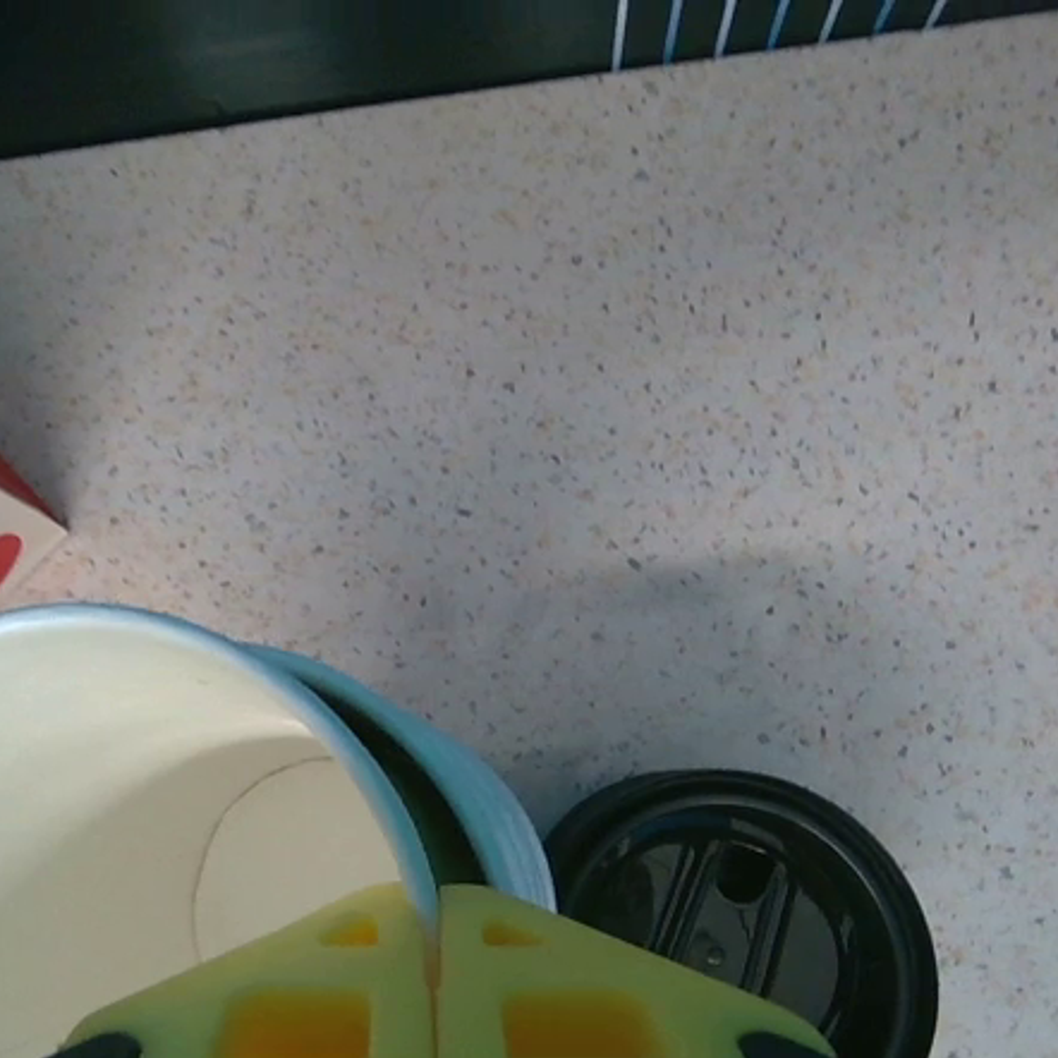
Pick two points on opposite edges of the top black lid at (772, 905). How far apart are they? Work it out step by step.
Actual span ≈ 9.1 cm
Endpoints: (597, 795), (934, 1007)
Span in the image = √((934 − 597)² + (1007 − 795)²) = 398 px
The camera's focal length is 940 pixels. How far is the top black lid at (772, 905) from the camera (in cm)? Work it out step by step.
Depth = focal length × actual span / span in the image = 940 × 9.1 / 398 = 21.5 cm
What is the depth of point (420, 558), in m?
0.310
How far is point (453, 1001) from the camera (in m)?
0.067
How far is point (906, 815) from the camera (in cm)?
27.8
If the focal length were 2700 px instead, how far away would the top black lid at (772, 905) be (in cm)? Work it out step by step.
Depth = focal length × actual span / span in the image = 2700 × 9.1 / 398 = 61.7 cm
